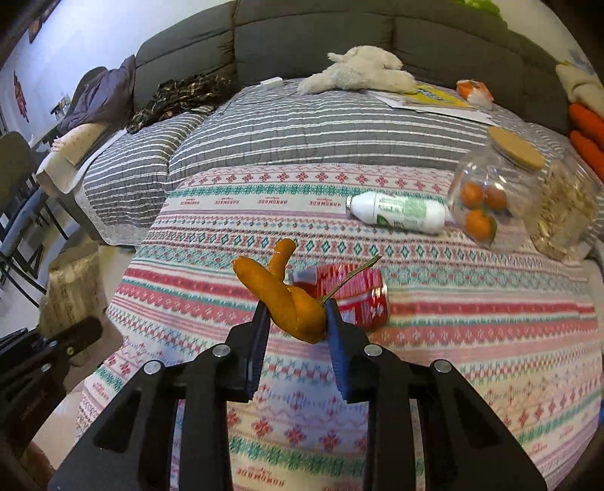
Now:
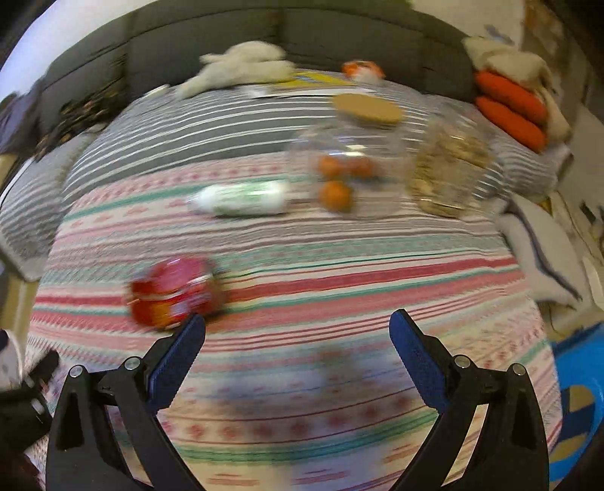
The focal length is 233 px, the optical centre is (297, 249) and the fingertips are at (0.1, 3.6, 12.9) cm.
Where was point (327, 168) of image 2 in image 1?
[469, 195]
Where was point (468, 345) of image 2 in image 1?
[555, 382]
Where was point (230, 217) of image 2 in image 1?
[384, 228]
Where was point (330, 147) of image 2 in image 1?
[478, 177]
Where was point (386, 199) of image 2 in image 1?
[512, 234]
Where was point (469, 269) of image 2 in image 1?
[567, 313]
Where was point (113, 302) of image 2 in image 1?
[244, 295]
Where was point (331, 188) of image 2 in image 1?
[474, 216]
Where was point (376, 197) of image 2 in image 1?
[505, 230]
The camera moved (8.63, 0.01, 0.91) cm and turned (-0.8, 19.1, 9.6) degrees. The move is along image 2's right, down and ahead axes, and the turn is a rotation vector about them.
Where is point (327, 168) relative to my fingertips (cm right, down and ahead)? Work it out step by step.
Same point in image 1: (469, 195)
Lens distortion: too large to triangulate
Depth ~ 25.1 cm
Right of the camera ~ 3.3 cm
Down from the camera ~ -9.2 cm
Offset = (right, down, depth) - fingertips = (3.3, -9.2, 25.1) - (0.1, 3.6, 12.9) = (3.2, -12.8, 12.2) cm
Between the fingers? no
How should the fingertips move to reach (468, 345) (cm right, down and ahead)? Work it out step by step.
Same point in image 1: (555, 382)
Lens distortion: too large to triangulate
Depth ~ 17.9 cm
Right of the camera ~ 17.8 cm
Down from the camera ~ 9.9 cm
Offset = (right, down, depth) - fingertips = (17.8, 9.9, 17.9) - (0.1, 3.6, 12.9) = (17.7, 6.3, 5.0) cm
Between the fingers? no
